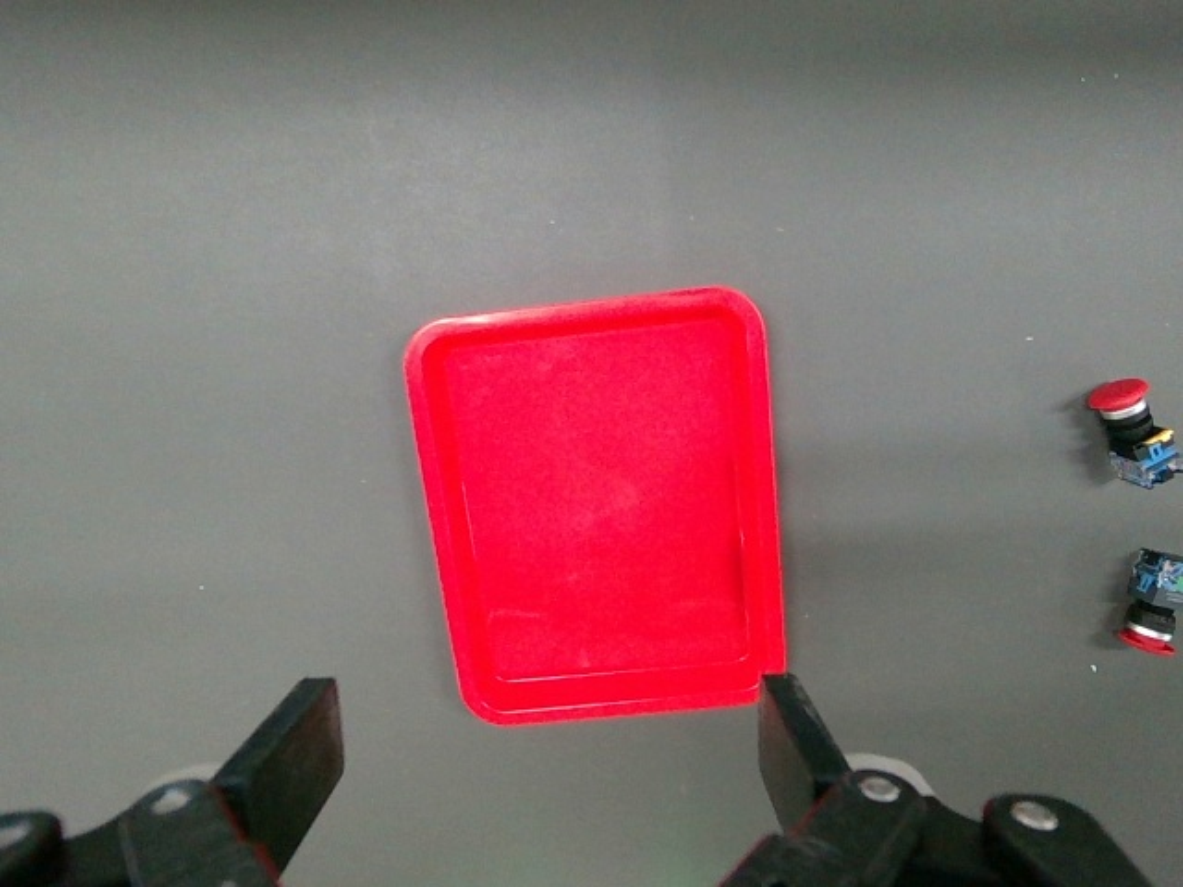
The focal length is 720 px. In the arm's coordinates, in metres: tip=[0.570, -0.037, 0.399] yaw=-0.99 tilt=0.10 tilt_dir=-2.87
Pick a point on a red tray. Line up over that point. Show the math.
Red tray: pixel (594, 435)
Spot straight below the gripper: (600, 435)
Error right in the picture ≈ -0.004 m
Error up in the picture ≈ 0.001 m
Picture right, in the arm's axes = (cos(yaw), sin(yaw)) = (cos(-0.99), sin(-0.99)) = (0.549, -0.836)
Picture up, in the arm's axes = (-sin(yaw), cos(yaw)) = (0.836, 0.549)
Move = error right × picture right + error up × picture up = -0.004 × (0.549, -0.836) + 0.001 × (0.836, 0.549) = (-0.001, 0.004) m
Goal = tip + move = (0.570, -0.037) + (-0.001, 0.004) = (0.569, -0.033) m
Distance to move = √((-0.001)² + 0.004²) = 0.004 m
Lined up already (within 0.02 m)? 0.004 < 0.02, so yes
